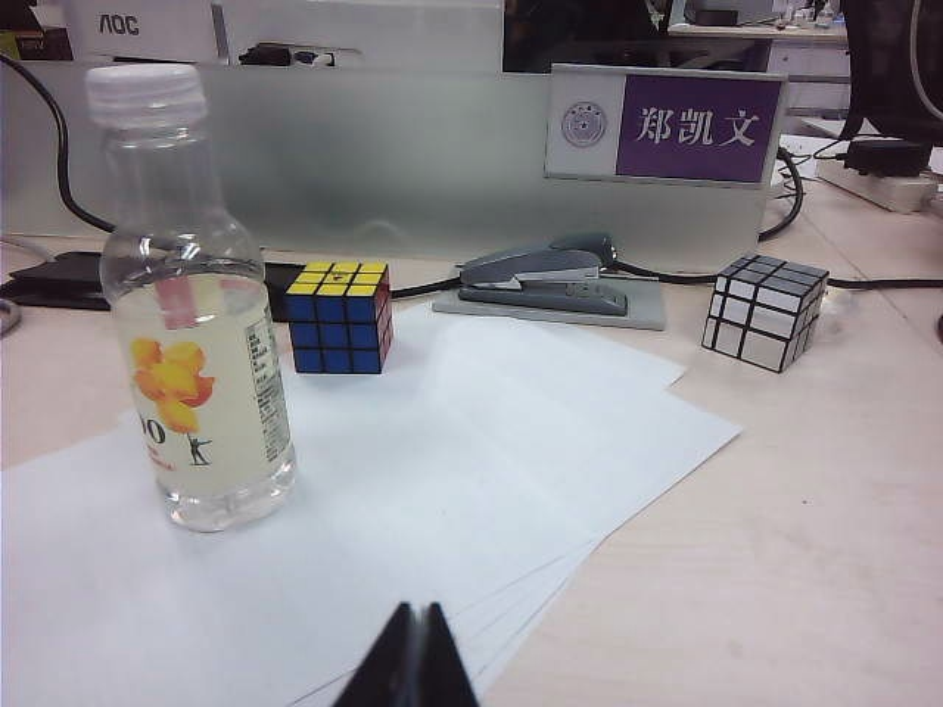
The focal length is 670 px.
<question>In gripper-forward terms, how far away is the stapler from the tips?
A: 41.7 cm B: 373.1 cm C: 179.7 cm D: 86.6 cm</question>
<answer>A: 41.7 cm</answer>
<question>gripper to the coloured cube: go left or go right?
A: right B: left</question>
<answer>B: left</answer>
<question>Is the stapler located on the left relative to the gripper in this image?
A: Yes B: No</question>
<answer>B: No</answer>
<question>How far should the hand move laterally to line up with the bottle?
A: 10.8 cm to the right B: 10.8 cm to the left</question>
<answer>B: 10.8 cm to the left</answer>
<question>Is the paper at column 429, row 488 inside 57 cm of the manipulator's finger tips?
A: Yes B: No</question>
<answer>A: Yes</answer>
<question>Is the bottle still farther away than 30 cm along the line the tool tip is pointing?
A: No B: Yes</question>
<answer>A: No</answer>
